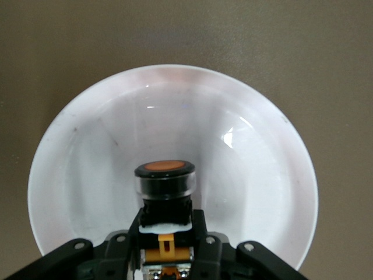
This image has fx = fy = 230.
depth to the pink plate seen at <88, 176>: 15.7 cm
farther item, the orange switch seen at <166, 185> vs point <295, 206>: point <295, 206>
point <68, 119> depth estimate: 14.0 cm
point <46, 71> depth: 14.8 cm
